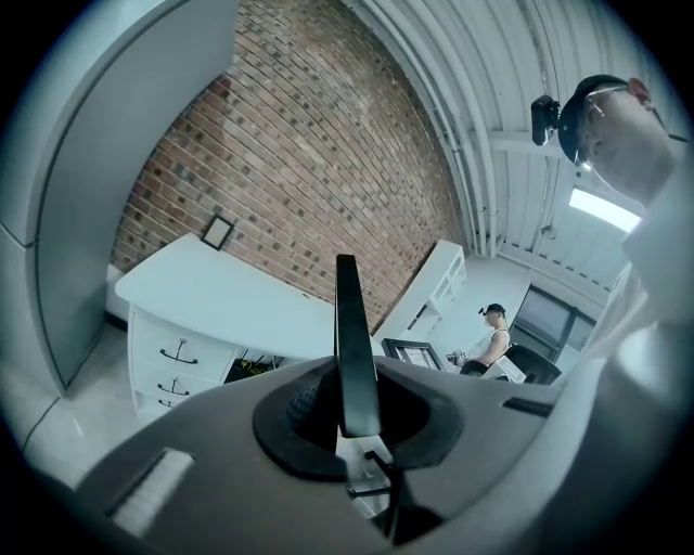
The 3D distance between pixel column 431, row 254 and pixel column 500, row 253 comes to 1.724 m.
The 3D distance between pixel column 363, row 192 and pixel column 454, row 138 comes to 1.149 m.
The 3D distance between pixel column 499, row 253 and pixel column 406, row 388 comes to 3.344 m.
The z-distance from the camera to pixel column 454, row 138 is 1.113 m.
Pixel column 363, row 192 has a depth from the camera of 1.058 m.
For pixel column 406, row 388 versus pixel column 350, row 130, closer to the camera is pixel column 406, row 388.
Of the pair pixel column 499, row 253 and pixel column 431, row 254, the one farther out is pixel column 499, row 253.
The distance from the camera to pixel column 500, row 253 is 2.205 m.
